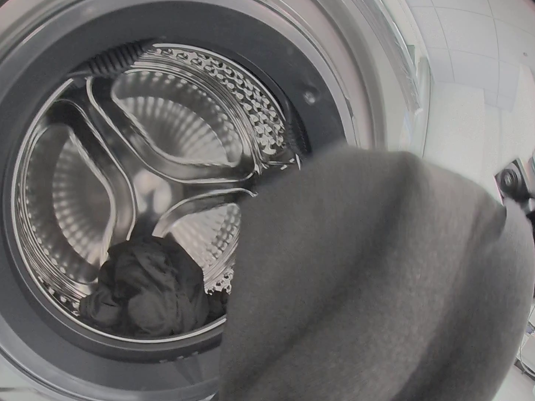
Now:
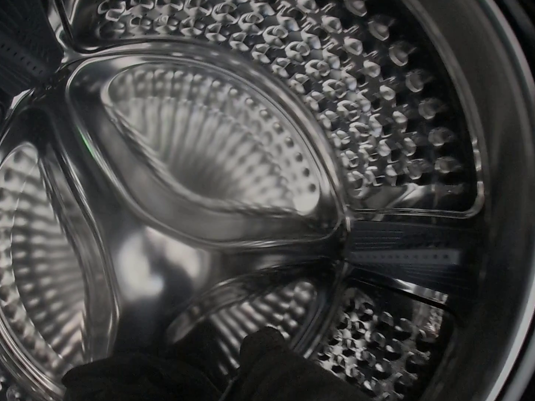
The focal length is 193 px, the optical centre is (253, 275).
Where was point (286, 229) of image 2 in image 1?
[222, 174]
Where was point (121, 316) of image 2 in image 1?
[135, 219]
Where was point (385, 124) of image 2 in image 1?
[275, 116]
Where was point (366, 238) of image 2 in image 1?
[266, 178]
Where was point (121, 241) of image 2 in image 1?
[134, 180]
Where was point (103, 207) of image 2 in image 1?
[124, 162]
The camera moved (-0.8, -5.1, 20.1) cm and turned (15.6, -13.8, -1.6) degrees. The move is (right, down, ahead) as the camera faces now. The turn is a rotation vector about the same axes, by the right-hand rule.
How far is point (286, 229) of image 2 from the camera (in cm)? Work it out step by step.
In image 1: (222, 174)
Lens distortion: too large to triangulate
Estimated depth ≈ 22.8 cm
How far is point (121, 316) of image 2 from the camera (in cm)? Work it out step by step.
In image 1: (135, 219)
Lens distortion: too large to triangulate
Estimated depth ≈ 14.8 cm
